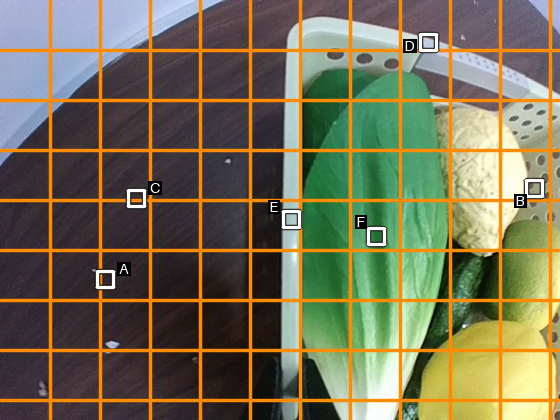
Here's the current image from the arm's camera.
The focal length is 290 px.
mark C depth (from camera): 0.167 metres
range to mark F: 0.104 metres
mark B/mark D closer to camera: mark D
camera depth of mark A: 0.155 metres
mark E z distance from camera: 0.091 metres
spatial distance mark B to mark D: 0.147 metres
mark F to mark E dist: 0.034 metres
